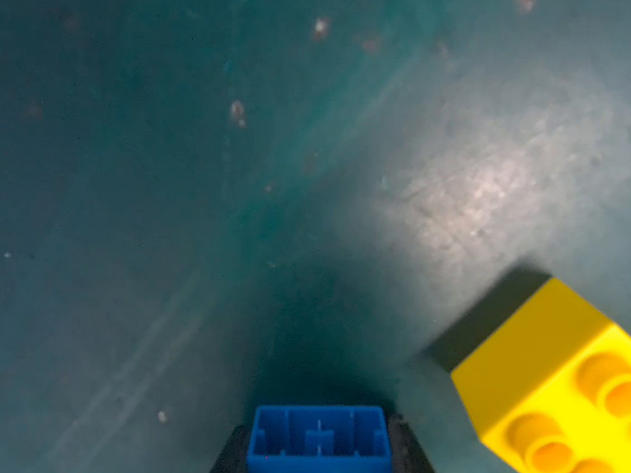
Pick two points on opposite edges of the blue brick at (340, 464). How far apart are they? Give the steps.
Physical size ≈ 2.9 cm
Endpoints: (247, 464), (391, 464)
Apparent size = 391 - 247 = 144 px
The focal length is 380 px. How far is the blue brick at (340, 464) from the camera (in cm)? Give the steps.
Depth = focal length · physical size / apparent size = 380 · 2.9 / 144 = 7.7 cm
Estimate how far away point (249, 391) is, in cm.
9.5
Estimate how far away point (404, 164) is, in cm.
7.7
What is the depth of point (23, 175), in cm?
8.0
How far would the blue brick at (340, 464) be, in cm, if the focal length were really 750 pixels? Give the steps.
Depth = focal length · physical size / apparent size = 750 · 2.9 / 144 = 15.1 cm
